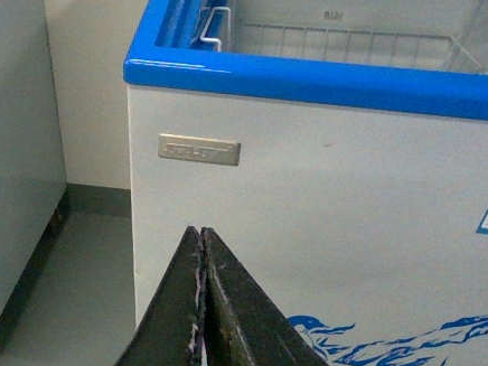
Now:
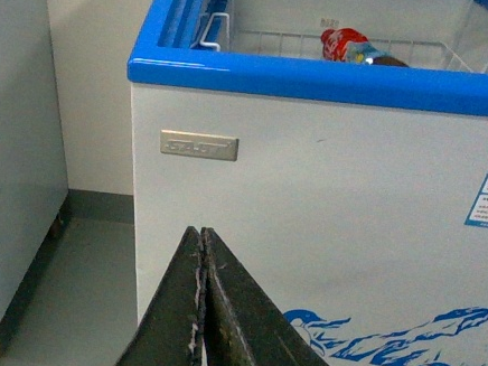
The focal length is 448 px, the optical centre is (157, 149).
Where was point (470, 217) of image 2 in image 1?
[482, 225]
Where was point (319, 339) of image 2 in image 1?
[322, 345]
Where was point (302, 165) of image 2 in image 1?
[306, 170]
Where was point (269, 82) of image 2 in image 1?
[272, 84]
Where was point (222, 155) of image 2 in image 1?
[222, 159]
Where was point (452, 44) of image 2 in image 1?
[460, 37]
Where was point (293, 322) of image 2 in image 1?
[296, 328]
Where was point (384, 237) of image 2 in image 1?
[391, 244]
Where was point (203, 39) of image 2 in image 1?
[203, 35]
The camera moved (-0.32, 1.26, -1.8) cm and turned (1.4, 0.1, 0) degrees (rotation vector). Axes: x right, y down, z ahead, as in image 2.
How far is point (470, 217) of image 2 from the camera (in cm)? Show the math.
Match in image 1: (482, 225)
Lens distortion: small
With the camera's turn undone = (482, 225) rotated by (-1.4, -0.1, 0) degrees = (482, 236)
Shift in y = 236 − 217 = 19 px
Pixels from centre = 236 − 149 = 87 px
Depth = (focal length × move down − pixels from centre × move ahead) ÷ shift = (448 × 1.26 − 87 × (-1.8)) ÷ 19 = (564.48 − (-156.6)) ÷ 19 = 721.08 ÷ 19 = 38.0 cm
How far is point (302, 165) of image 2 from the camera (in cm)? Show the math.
Match in image 1: (306, 170)
Lens distortion: small
With the camera's turn undone = (306, 170) rotated by (-1.4, -0.1, 0) degrees = (305, 181)
Shift in y = 181 − 165 = 16 px
Pixels from centre = 181 − 149 = 32 px
Depth = (focal length × move down − pixels from centre × move ahead) ÷ shift = (448 × 1.26 − 32 × (-1.8)) ÷ 16 = (564.48 − (-57.6)) ÷ 16 = 622.08 ÷ 16 = 38.9 cm
